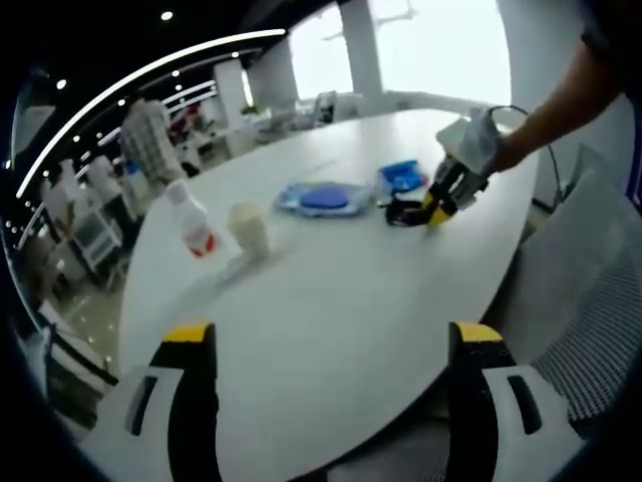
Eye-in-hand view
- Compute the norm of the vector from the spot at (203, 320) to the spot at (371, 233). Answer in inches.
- 12.1 in.
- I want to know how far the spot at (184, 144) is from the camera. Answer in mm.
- 2366 mm.
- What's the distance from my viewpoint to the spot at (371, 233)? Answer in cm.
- 35.9 cm.
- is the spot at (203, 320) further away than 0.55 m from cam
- No.
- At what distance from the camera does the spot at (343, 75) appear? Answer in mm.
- 2753 mm.
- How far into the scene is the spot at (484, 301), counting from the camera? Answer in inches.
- 8.5 in.
